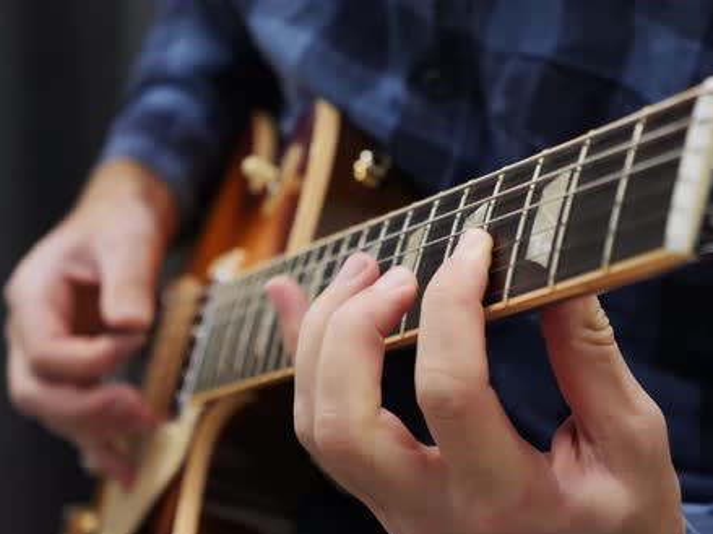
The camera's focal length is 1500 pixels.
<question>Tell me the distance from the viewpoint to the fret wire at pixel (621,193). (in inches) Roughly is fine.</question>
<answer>16 in</answer>
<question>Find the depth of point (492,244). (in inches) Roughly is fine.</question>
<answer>18 in</answer>
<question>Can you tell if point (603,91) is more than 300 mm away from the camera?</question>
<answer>Yes</answer>
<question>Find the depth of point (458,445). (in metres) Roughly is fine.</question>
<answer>0.45 m</answer>
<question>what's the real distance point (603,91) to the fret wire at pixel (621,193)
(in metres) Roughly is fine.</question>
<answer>0.16 m</answer>
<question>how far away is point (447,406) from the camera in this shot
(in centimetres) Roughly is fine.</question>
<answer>44 cm</answer>
